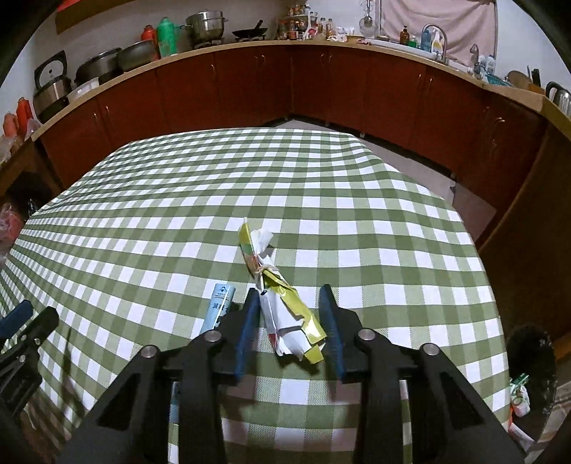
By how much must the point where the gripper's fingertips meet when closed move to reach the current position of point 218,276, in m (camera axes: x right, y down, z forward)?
(-0.047, -0.013, 0.009)

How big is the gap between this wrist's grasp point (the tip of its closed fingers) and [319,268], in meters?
0.028

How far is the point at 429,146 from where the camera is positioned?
1.178 meters

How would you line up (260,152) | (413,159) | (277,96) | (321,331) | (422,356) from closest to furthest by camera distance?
1. (422,356)
2. (321,331)
3. (260,152)
4. (413,159)
5. (277,96)

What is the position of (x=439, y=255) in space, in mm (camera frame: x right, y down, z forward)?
(115, 11, 139)

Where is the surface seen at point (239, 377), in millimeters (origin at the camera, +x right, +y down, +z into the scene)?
(-17, 47, 64)

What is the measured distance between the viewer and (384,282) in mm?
125

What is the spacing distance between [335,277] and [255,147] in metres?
0.227

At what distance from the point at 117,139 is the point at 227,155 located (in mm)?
1019

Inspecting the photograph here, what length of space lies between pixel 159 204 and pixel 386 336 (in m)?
0.223

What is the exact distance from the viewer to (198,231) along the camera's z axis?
16.5 centimetres

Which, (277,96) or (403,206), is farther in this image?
(277,96)

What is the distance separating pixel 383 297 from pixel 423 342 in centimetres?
3.8

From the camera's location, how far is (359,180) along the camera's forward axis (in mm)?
196

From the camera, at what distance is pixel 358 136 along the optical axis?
5.036ft

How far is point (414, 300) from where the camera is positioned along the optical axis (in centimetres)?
11.6

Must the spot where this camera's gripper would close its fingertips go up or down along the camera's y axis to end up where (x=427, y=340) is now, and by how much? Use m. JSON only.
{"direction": "down", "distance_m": 0.021}

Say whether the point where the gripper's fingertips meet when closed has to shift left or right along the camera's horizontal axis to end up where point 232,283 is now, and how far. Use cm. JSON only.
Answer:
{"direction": "left", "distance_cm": 3.7}

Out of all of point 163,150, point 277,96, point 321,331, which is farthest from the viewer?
point 277,96

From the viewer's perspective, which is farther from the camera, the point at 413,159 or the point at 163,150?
the point at 413,159

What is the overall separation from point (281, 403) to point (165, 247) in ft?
0.457

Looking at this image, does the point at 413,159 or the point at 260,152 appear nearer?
the point at 260,152

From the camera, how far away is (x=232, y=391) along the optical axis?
3.63 inches

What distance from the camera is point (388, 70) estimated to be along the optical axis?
982mm

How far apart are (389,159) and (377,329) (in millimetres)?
1517

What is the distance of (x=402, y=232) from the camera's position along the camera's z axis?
0.498ft

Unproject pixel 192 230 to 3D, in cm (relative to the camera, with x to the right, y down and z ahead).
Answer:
(-7.9, -0.8, 16.6)
